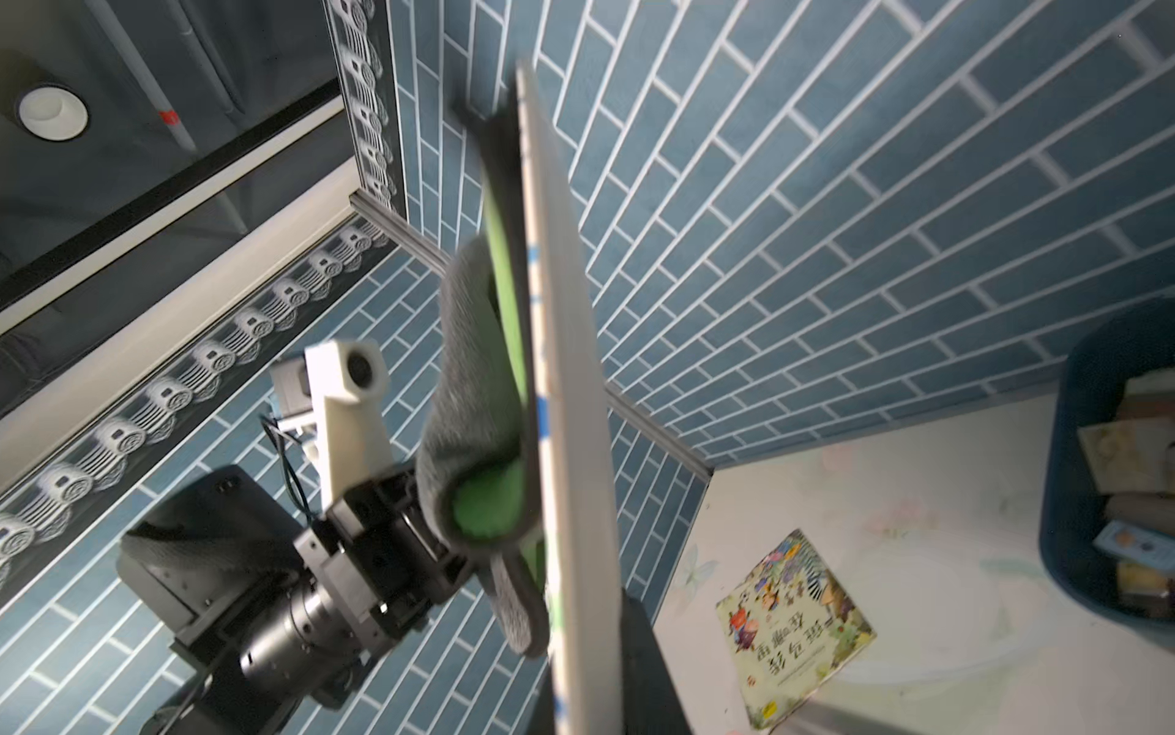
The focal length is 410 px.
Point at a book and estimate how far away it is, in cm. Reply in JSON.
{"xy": [797, 629], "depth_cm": 50.3}
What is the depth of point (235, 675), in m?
0.208
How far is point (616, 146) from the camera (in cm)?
49.2
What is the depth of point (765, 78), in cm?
36.9
